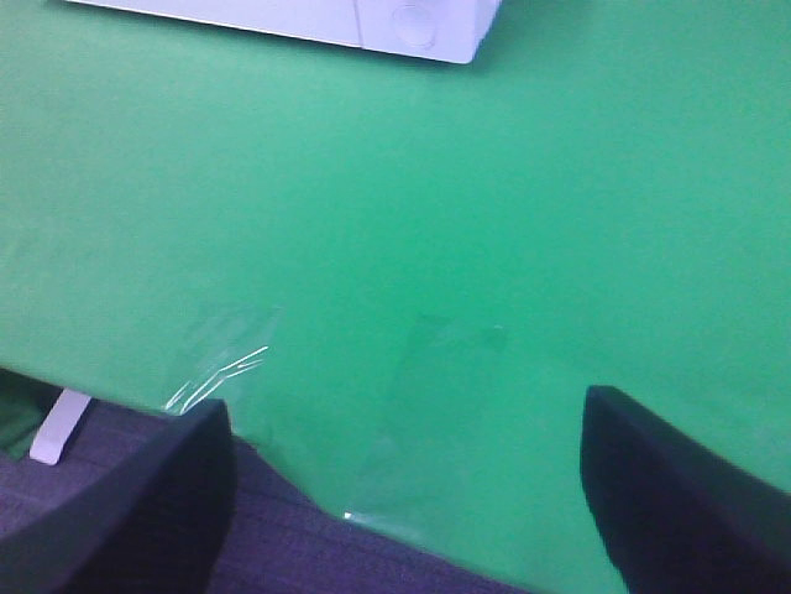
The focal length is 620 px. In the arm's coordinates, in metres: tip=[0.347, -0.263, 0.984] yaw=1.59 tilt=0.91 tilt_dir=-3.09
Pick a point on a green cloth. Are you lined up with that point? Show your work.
Green cloth: at (519, 186)
Spot straight below the gripper: (406, 573)
Offset right in the image: about 0.083 m
Offset up in the image: about 0.239 m
Image right, in the arm's axes = (cos(yaw), sin(yaw)) = (cos(1.59), sin(1.59)) = (-0.019, 1.000)
Image up, in the arm's axes = (-sin(yaw), cos(yaw)) = (-1.000, -0.019)
Move = offset right * image right + offset up * image up = 0.083 * (-0.019, 1.000) + 0.239 * (-1.000, -0.019) = (-0.241, 0.078) m
Target = tip + move = (0.347, -0.263) + (-0.241, 0.078) = (0.106, -0.185) m
Length of the move = sqrt((-0.241)^2 + 0.078^2) = 0.253 m
Lined up (within 0.02 m)? 0.253 >= 0.02, so no
